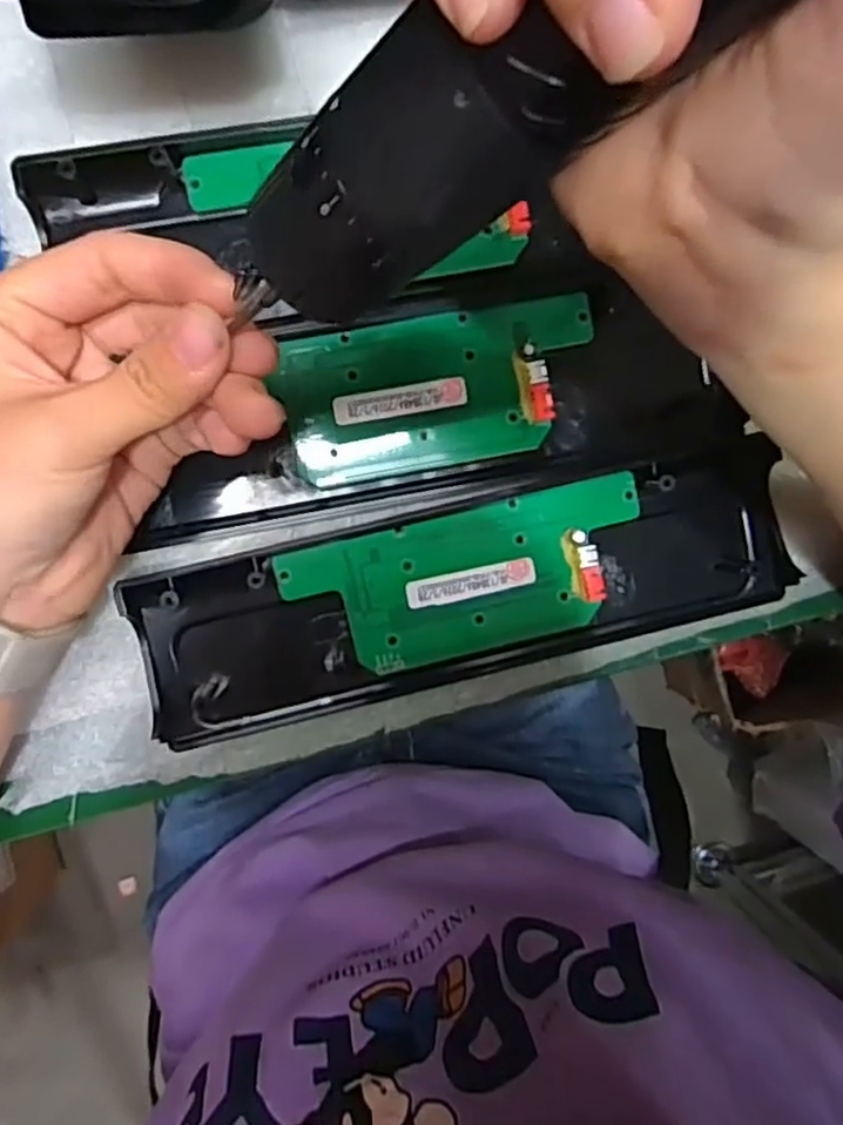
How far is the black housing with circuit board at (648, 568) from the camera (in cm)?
28.5
